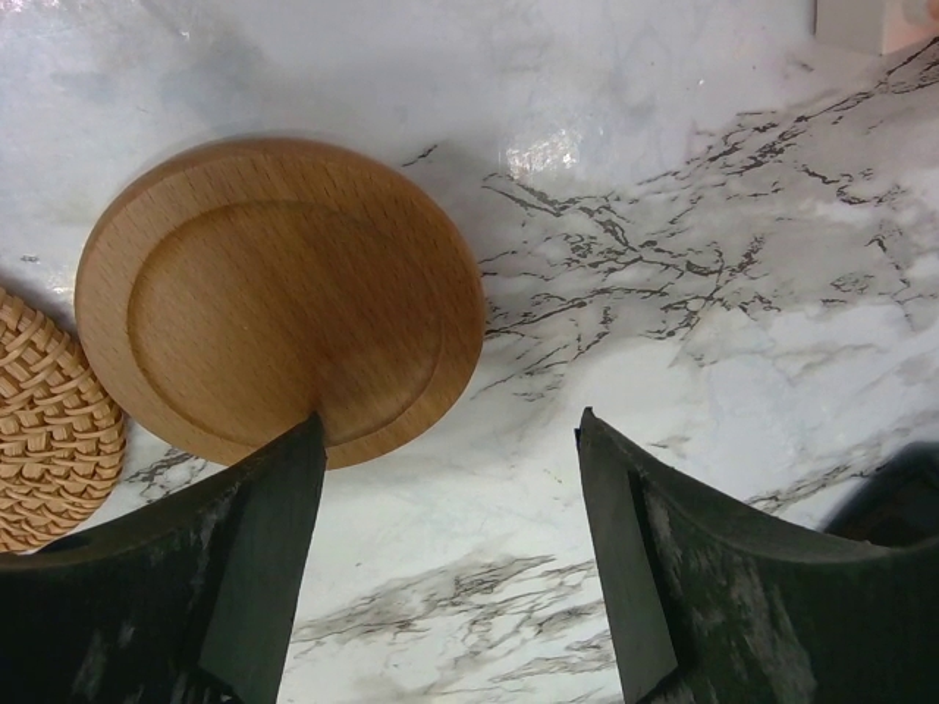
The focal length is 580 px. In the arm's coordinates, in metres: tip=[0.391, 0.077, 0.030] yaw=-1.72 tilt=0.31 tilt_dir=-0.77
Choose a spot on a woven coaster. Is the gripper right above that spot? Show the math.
Woven coaster: at (60, 421)
Spot straight below the gripper: (445, 414)
Gap right in the image ≈ -0.092 m
Gap up in the image ≈ 0.012 m
Image right, in the arm's axes = (cos(yaw), sin(yaw)) = (cos(-1.72), sin(-1.72)) = (-0.149, -0.989)
Image up, in the arm's axes = (-sin(yaw), cos(yaw)) = (0.989, -0.149)
Move = gap right · image right + gap up · image up = -0.092 · (-0.149, -0.989) + 0.012 · (0.989, -0.149) = (0.026, 0.089) m
New position = tip + move = (0.391, 0.077) + (0.026, 0.089) = (0.417, 0.166) m
Length of the move = √(0.026² + 0.089²) = 0.093 m
Lined up (within 0.02 m)? 0.093 ≥ 0.02, so no
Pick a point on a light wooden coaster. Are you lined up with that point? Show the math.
Light wooden coaster: at (269, 282)
Spot straight below the gripper: (445, 414)
Gap right in the image ≈ -0.037 m
Gap up in the image ≈ 0.044 m
Image right, in the arm's axes = (cos(yaw), sin(yaw)) = (cos(-1.72), sin(-1.72)) = (-0.149, -0.989)
Image up, in the arm's axes = (-sin(yaw), cos(yaw)) = (0.989, -0.149)
Move = gap right · image right + gap up · image up = -0.037 · (-0.149, -0.989) + 0.044 · (0.989, -0.149) = (0.049, 0.030) m
New position = tip + move = (0.391, 0.077) + (0.049, 0.030) = (0.440, 0.107) m
Length of the move = √(0.049² + 0.030²) = 0.057 m
Lined up (within 0.02 m)? 0.057 ≥ 0.02, so no
